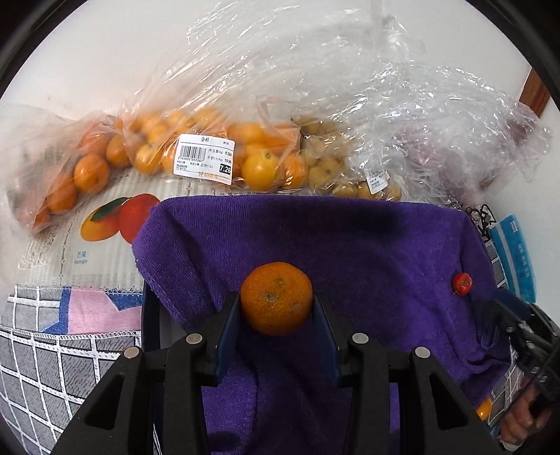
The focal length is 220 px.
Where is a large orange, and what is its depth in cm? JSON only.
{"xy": [277, 293], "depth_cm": 9.9}
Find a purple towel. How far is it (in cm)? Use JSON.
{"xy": [385, 263], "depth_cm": 16.2}
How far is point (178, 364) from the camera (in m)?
0.06
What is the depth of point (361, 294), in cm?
14.8
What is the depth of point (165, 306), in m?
0.10
